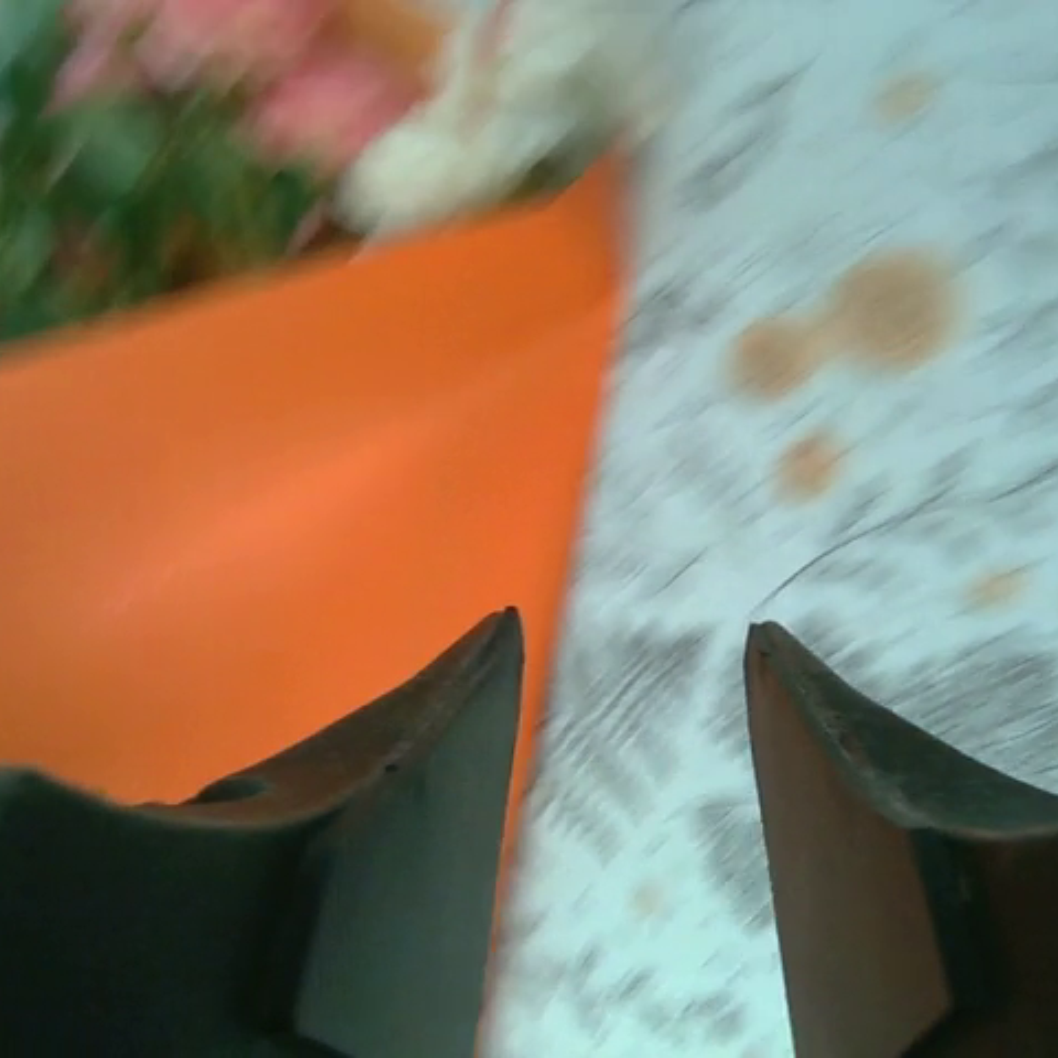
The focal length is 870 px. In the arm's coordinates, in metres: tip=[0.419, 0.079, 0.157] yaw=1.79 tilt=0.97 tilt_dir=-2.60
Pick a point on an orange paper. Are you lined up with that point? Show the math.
Orange paper: at (223, 508)
Where the gripper would land if lowered straight down: (825, 599)
Error right in the image ~ -0.199 m
Error up in the image ~ 0.030 m
Image right, in the arm's axes = (cos(yaw), sin(yaw)) = (cos(1.79), sin(1.79)) = (-0.217, 0.976)
Image up, in the arm's axes = (-sin(yaw), cos(yaw)) = (-0.976, -0.217)
Move = error right * image right + error up * image up = -0.199 * (-0.217, 0.976) + 0.030 * (-0.976, -0.217) = (0.014, -0.201) m
Goal = tip + move = (0.419, 0.079) + (0.014, -0.201) = (0.433, -0.122) m
Distance to move = sqrt(0.014**2 + (-0.201)**2) = 0.201 m
Lined up (within 0.02 m)? 0.201 >= 0.02, so no
